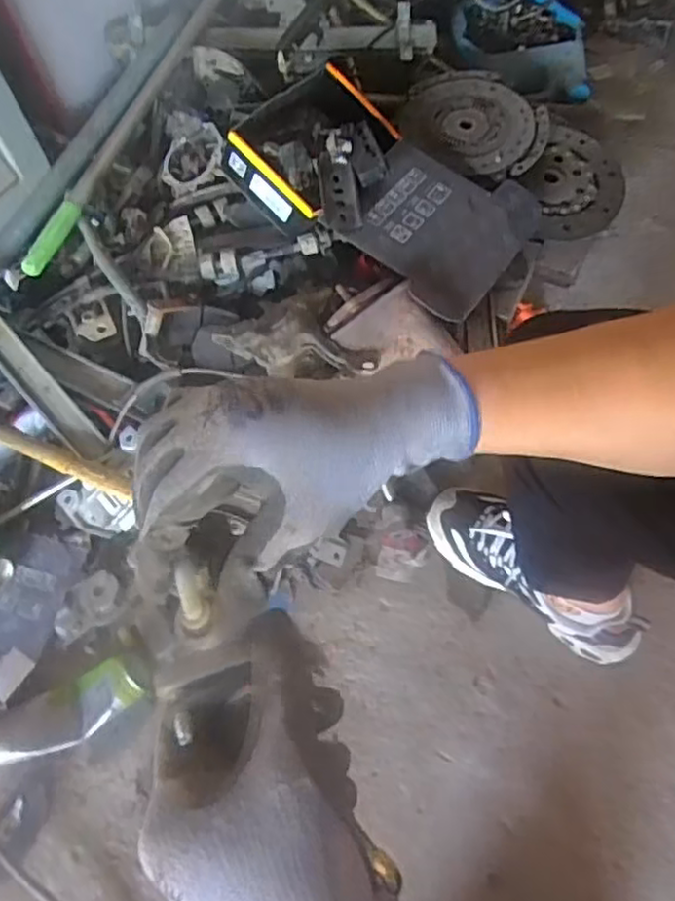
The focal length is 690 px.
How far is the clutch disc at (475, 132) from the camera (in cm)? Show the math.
Endpoints: (412, 88), (527, 153)
Physical size ≈ 20.5 cm
Apparent size = √((527 - 412)² + (153 - 88)²) = 132 px
Distance = focal length × physical size / apparent size = 690 × 20.5 / 132 = 107.2 cm
